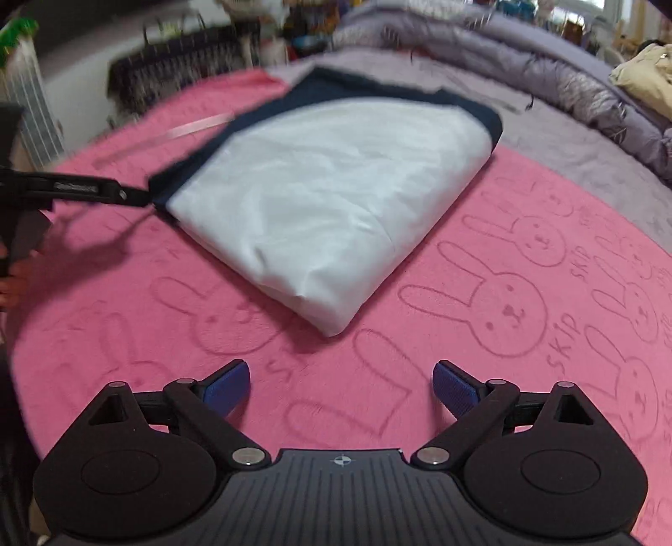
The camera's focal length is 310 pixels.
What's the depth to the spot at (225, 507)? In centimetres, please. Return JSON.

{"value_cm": 4.1}

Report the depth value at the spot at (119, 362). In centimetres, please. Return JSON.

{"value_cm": 16.0}

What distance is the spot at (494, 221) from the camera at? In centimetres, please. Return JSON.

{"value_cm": 26.1}

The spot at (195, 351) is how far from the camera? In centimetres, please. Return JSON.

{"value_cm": 17.1}

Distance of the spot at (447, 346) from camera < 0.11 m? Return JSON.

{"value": false}

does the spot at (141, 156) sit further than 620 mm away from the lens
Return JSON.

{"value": false}

